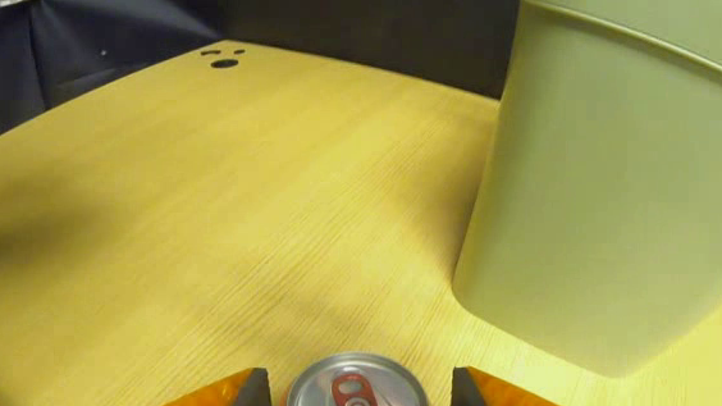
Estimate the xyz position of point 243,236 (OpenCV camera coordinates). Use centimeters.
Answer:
(-10.5, 3.4, 35.3)

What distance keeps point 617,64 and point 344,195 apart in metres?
0.297

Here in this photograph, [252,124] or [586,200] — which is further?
[252,124]

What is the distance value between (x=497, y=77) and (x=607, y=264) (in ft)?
1.577

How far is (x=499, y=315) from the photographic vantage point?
11.05 inches

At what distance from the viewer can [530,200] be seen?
22.7 centimetres

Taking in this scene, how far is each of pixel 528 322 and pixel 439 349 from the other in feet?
0.223

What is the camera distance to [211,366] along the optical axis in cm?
24.3

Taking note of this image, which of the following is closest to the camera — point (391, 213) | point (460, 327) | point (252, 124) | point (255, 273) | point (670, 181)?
point (670, 181)

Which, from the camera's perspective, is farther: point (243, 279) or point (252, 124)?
point (252, 124)

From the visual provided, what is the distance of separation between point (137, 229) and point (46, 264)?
4.06 inches

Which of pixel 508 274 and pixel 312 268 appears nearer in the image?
pixel 508 274

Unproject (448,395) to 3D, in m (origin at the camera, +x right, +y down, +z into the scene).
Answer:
(0.058, 0.144, 0.238)

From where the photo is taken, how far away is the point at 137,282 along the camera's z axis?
0.294 meters

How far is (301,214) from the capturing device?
1.257 ft

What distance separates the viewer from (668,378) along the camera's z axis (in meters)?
0.234

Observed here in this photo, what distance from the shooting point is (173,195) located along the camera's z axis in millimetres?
392

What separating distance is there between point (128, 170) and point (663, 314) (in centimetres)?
52.7

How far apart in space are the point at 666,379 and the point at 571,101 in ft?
0.885

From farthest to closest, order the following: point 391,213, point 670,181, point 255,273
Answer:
1. point 391,213
2. point 255,273
3. point 670,181

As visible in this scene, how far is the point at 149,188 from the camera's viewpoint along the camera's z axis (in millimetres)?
397

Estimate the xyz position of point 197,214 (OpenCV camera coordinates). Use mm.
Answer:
(-158, 12, 372)

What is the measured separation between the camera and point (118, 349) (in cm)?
24.2
